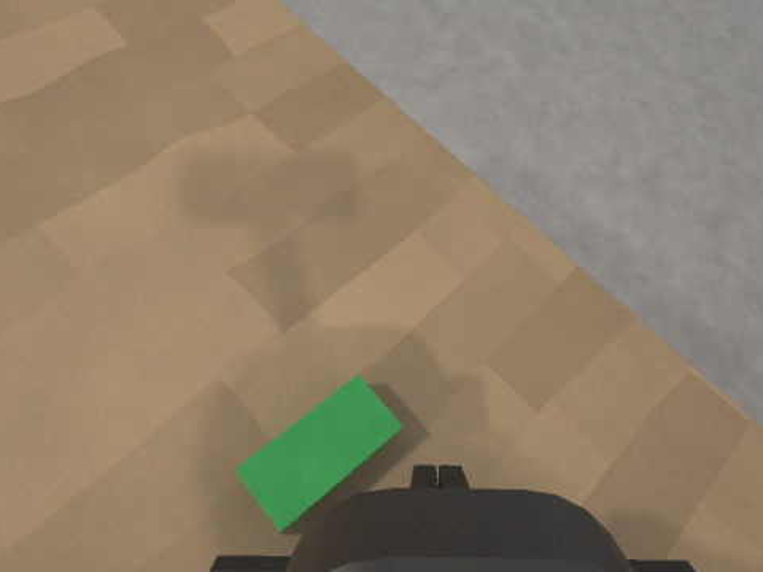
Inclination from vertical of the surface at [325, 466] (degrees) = 90°
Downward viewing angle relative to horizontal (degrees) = 61°
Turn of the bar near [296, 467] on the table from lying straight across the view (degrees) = 41°
